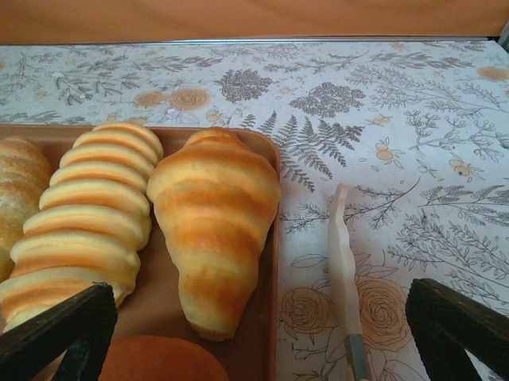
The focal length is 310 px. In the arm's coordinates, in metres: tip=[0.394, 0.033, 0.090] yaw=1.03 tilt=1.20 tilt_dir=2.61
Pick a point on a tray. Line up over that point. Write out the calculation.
Tray: pixel (151, 311)
Where the gripper would land: (264, 356)
Error right in the image: about -0.062 m
Error up in the image: about 0.026 m
Image right, in the arm's axes = (cos(yaw), sin(yaw)) = (cos(1.03), sin(1.03)) = (0.515, 0.857)
Image up, in the arm's axes = (-sin(yaw), cos(yaw)) = (-0.857, 0.515)
Move = error right * image right + error up * image up = -0.062 * (0.515, 0.857) + 0.026 * (-0.857, 0.515) = (-0.054, -0.040) m
Goal = tip + move = (0.394, 0.033) + (-0.054, -0.040) = (0.340, -0.007) m
Length of the move = sqrt((-0.054)^2 + (-0.040)^2) = 0.067 m
Lined up before moving (within 0.02 m)? 0.067 >= 0.02, so no
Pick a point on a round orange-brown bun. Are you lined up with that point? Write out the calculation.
Round orange-brown bun: pixel (135, 357)
Where the gripper would land: (264, 356)
Error right in the image: about -0.051 m
Error up in the image: about -0.007 m
Image right, in the arm's axes = (cos(yaw), sin(yaw)) = (cos(1.03), sin(1.03)) = (0.515, 0.857)
Image up, in the arm's axes = (-sin(yaw), cos(yaw)) = (-0.857, 0.515)
Move = error right * image right + error up * image up = -0.051 * (0.515, 0.857) + (-0.007) * (-0.857, 0.515) = (-0.020, -0.047) m
Goal = tip + move = (0.394, 0.033) + (-0.020, -0.047) = (0.374, -0.014) m
Length of the move = sqrt((-0.020)^2 + (-0.047)^2) = 0.051 m
Lined up (within 0.02 m)? 0.051 >= 0.02, so no
